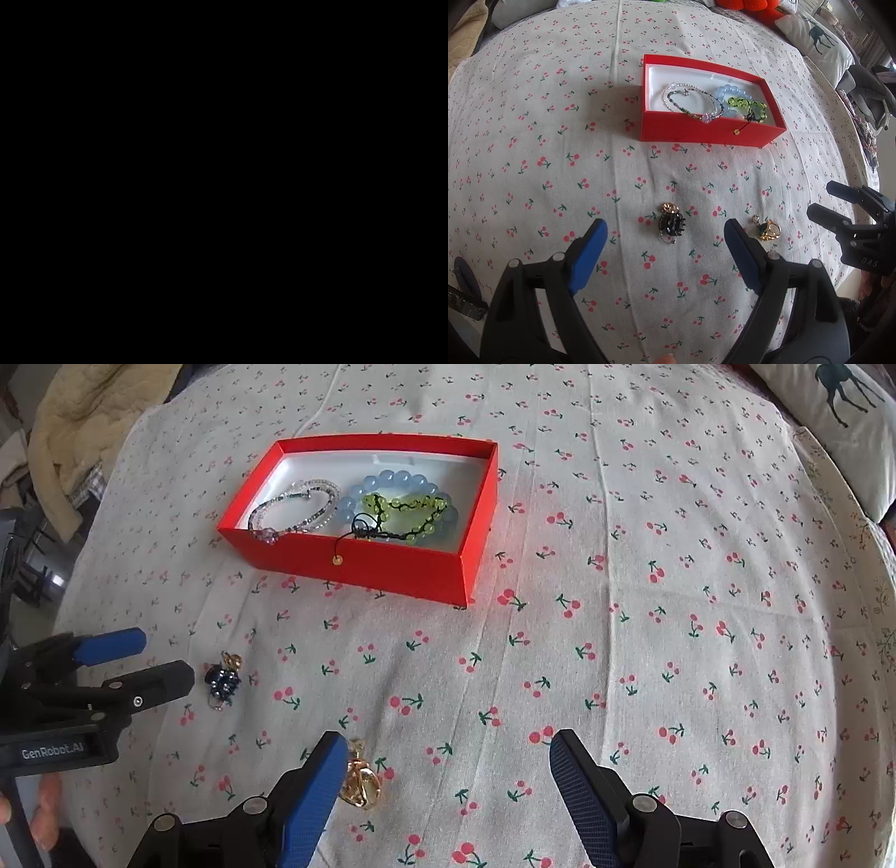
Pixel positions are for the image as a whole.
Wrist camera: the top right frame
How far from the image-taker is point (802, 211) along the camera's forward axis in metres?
0.20

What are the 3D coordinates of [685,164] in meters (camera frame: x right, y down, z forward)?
(0.023, -0.014, 0.192)

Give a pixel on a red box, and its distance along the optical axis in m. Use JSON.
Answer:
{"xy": [711, 136], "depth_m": 0.190}

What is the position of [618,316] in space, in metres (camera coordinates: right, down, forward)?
(-0.044, 0.134, 0.121)

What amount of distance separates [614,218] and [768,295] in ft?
0.47

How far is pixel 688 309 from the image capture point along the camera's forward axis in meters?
0.13

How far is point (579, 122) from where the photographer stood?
0.580ft

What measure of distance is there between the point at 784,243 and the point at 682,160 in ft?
0.58

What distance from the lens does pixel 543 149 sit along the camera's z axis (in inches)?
6.25

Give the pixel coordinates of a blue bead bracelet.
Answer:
(728,92)

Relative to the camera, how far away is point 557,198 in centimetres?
14.7

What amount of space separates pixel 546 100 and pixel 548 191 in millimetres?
132

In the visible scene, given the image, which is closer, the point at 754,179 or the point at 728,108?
the point at 728,108

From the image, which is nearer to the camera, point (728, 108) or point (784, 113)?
point (728, 108)

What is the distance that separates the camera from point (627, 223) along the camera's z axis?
158 mm

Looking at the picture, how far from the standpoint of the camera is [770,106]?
194 millimetres

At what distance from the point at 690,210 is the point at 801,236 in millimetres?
182

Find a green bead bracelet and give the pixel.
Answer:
(747,105)

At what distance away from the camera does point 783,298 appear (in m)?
0.04

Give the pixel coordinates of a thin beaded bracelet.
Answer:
(691,100)

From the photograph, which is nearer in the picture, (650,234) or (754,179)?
(650,234)
